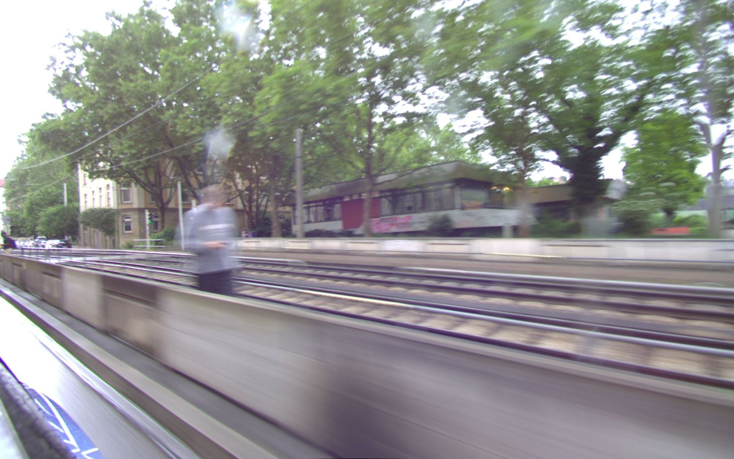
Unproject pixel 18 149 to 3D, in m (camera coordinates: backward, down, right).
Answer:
(-78.55, -15.74, -70.58)

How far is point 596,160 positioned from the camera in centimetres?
2526

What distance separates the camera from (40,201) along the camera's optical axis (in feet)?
228

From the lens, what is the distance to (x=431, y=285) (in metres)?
9.23

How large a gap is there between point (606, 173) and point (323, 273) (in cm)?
2280

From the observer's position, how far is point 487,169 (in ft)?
84.7

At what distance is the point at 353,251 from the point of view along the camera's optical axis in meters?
17.2

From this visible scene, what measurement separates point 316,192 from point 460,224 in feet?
54.6

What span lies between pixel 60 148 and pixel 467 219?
37.5 meters

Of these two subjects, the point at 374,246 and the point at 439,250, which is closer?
the point at 439,250

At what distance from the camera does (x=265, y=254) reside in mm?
6122

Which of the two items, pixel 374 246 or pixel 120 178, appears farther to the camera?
pixel 120 178

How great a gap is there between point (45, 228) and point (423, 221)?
227 ft

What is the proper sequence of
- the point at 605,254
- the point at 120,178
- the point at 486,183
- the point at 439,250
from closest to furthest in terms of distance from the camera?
the point at 605,254 < the point at 439,250 < the point at 486,183 < the point at 120,178

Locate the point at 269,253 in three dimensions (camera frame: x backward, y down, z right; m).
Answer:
(-6.07, 0.38, -1.46)

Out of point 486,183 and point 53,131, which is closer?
point 486,183

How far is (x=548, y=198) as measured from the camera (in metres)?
35.8

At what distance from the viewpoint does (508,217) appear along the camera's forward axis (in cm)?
2771

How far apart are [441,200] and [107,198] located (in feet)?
145

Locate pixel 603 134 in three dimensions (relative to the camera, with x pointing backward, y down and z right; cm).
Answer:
(-2534, -606, 1606)

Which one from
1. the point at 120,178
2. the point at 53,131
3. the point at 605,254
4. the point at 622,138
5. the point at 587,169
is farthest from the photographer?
the point at 120,178

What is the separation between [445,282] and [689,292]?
5025 mm

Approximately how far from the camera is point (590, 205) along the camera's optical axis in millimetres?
26056
